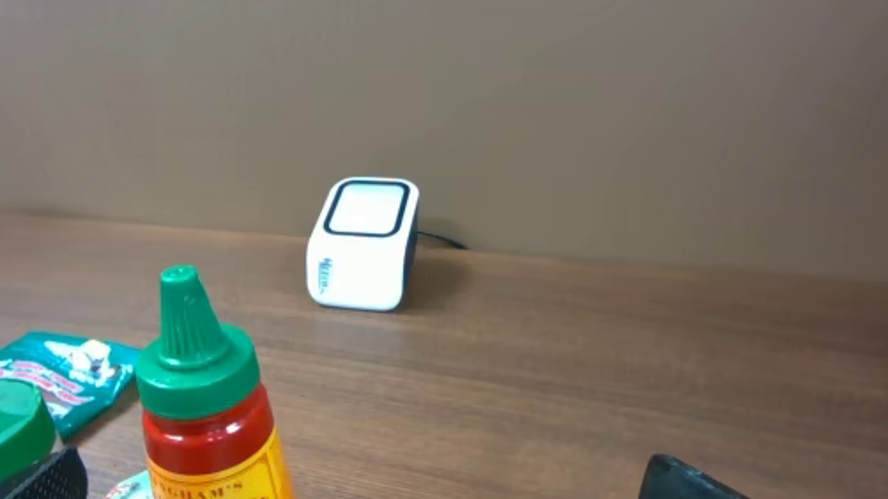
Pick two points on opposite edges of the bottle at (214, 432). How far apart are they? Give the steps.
Actual span ≈ 4.3 cm
Opposite edges: (145, 442), (272, 424)
Span in the image = √((272 - 145)² + (442 - 424)²) = 128 px
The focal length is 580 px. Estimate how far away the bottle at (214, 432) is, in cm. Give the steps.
Distance from the camera = focal length · actual span / span in the image = 580 · 4.3 / 128 = 19.5 cm
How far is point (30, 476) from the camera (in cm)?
8.1
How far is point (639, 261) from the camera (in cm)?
59.9
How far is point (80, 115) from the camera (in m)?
0.72
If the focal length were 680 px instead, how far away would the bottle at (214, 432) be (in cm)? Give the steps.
Distance from the camera = focal length · actual span / span in the image = 680 · 4.3 / 128 = 22.8 cm
